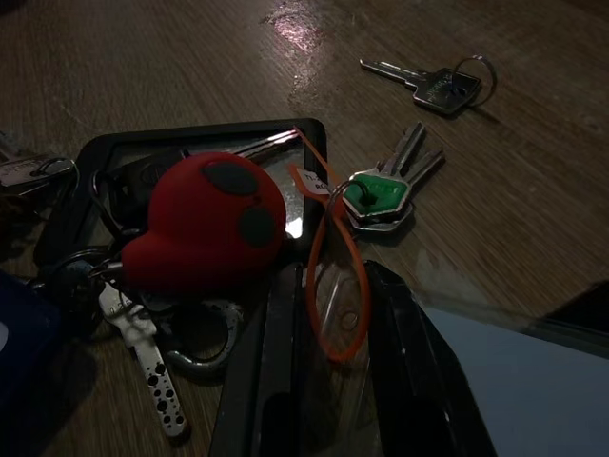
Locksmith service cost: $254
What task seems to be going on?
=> Picking up or sorting keys
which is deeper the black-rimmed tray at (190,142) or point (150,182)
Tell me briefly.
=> The black-rimmed tray at (190,142) lies farther out.
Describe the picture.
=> In dim light, a dark gripper reaches over a wooden surface with several keys, an orange loop, a red fob and a black-rimmed tray.
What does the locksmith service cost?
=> The locksmith service costs $254.
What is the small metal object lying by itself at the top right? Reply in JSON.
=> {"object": "key"}
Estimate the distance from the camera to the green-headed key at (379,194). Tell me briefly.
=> It's about 13.3 centimeters away.
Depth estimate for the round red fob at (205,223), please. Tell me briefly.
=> Somewhere near 10.4 centimeters.
